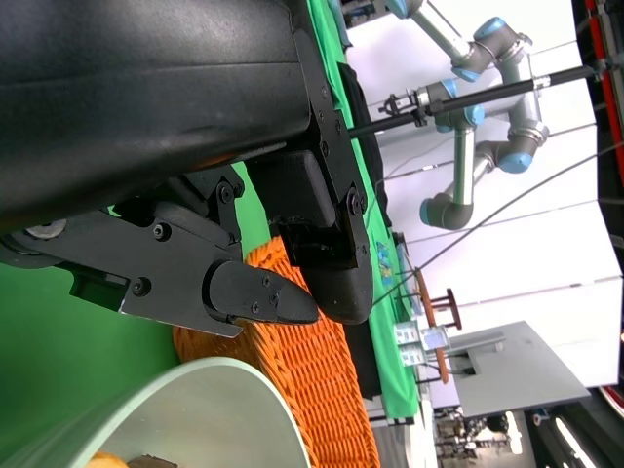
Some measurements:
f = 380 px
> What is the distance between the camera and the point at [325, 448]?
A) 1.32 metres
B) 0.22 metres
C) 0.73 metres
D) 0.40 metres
D) 0.40 metres
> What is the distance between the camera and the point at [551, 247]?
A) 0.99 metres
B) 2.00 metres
B) 2.00 metres
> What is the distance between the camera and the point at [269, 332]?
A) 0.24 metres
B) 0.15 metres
A) 0.24 metres
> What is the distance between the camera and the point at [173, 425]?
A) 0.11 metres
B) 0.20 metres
B) 0.20 metres
